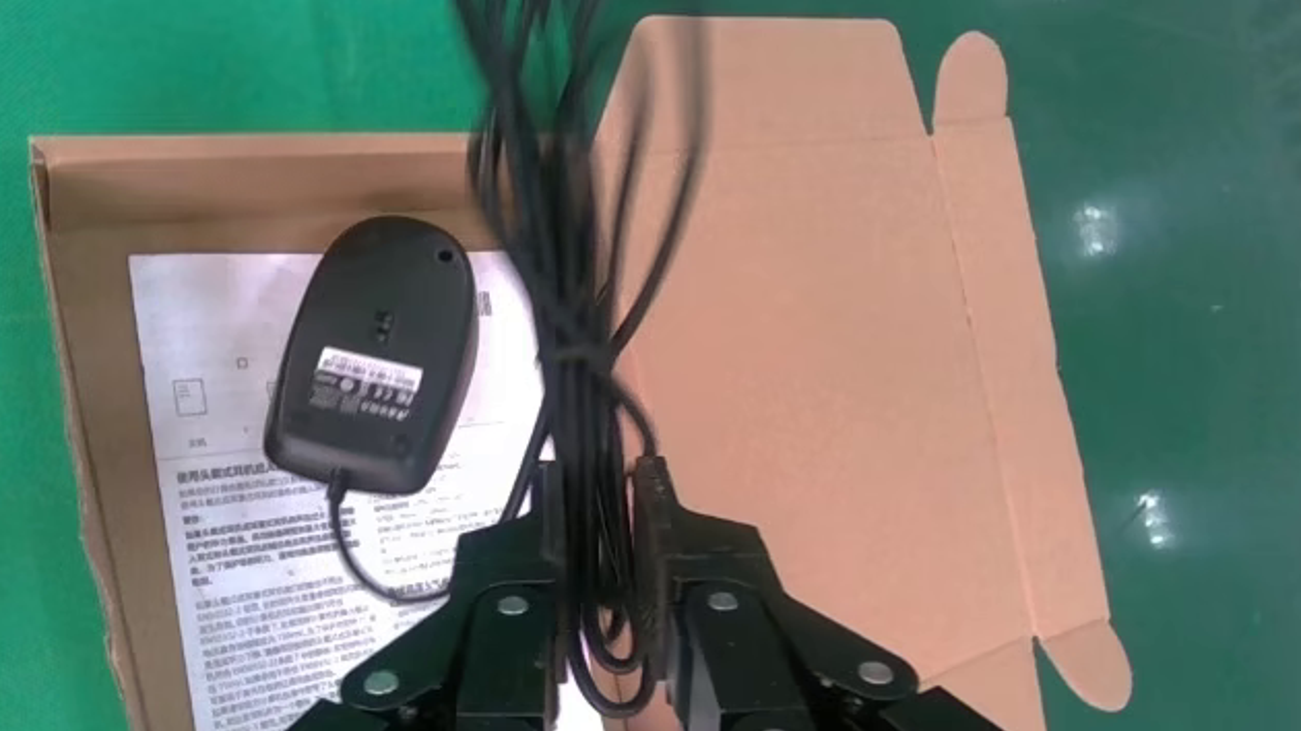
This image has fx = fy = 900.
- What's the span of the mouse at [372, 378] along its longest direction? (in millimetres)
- 94 mm
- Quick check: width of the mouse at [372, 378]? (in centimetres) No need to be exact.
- 6 cm
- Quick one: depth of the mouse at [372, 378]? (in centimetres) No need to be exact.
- 29 cm
